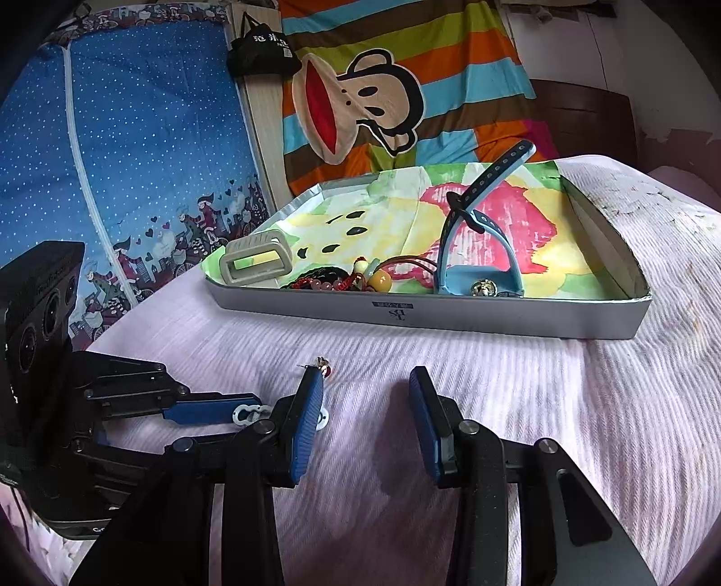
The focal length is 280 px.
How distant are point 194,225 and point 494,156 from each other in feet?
3.837

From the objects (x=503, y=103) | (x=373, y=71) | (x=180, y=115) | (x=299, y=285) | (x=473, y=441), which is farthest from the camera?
(x=373, y=71)

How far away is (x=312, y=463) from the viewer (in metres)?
0.107

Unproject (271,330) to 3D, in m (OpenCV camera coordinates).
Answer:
(-0.065, 0.019, 0.189)

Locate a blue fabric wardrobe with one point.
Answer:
[113, 158]

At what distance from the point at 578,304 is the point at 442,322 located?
0.078m

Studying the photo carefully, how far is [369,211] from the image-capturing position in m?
0.326

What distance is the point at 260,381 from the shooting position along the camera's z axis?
15.2 cm

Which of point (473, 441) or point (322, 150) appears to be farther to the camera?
point (322, 150)

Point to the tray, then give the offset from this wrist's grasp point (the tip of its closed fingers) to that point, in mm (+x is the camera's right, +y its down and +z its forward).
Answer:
(451, 318), offset (47, -29, 16)

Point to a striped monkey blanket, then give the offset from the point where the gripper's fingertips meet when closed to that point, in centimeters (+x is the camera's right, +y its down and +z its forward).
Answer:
(383,90), offset (10.7, -111.8, 96.9)

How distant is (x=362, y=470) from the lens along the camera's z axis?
9.9cm

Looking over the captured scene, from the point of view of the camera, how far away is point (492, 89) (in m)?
0.888

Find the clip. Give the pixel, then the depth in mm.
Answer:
[249,413], 133 mm

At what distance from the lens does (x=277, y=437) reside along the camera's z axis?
75mm

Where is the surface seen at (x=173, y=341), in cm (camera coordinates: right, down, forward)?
(-16.1, 3.2, 19.6)

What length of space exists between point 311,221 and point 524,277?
26.6 cm

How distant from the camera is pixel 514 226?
9.16 inches

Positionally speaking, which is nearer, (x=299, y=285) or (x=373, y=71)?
(x=299, y=285)

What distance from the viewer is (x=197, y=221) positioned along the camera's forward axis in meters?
0.821

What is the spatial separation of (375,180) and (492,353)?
300 mm
